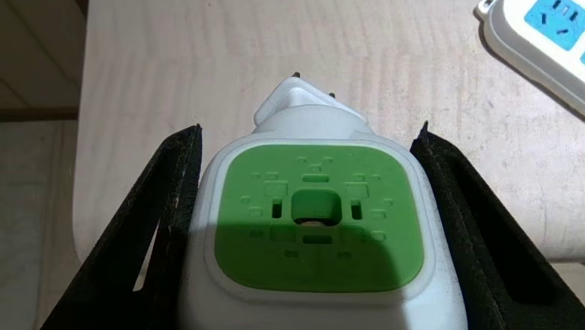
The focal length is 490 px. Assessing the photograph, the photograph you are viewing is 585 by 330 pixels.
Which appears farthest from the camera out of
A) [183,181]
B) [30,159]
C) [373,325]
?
[30,159]

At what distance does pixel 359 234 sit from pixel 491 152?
27.2 cm

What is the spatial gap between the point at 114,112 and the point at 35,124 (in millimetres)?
997

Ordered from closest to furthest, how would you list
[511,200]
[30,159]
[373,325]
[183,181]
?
[373,325]
[183,181]
[511,200]
[30,159]

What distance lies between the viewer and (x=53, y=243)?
1087mm

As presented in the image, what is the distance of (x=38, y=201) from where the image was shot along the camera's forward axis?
1.115 m

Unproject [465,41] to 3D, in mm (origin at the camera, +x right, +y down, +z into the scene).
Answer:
(120, -86, 350)

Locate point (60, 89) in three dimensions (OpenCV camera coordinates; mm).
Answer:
(-475, -155, 979)

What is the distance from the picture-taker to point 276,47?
0.341 meters

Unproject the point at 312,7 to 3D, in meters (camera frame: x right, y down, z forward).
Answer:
(0.014, -0.112, 0.352)

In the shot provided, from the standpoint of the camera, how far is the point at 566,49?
317mm

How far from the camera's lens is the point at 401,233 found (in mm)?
81

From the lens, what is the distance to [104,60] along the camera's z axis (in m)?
0.331

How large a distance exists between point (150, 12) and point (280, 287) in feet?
1.033

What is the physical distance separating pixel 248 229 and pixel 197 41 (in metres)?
0.282

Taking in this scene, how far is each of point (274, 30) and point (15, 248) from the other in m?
1.000

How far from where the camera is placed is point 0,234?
108.7 cm

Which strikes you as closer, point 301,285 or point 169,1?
point 301,285

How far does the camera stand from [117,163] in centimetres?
31.2

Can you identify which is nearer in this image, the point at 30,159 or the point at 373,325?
the point at 373,325

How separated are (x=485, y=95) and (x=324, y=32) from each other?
117mm

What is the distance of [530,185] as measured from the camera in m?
0.322

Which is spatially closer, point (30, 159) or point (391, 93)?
point (391, 93)
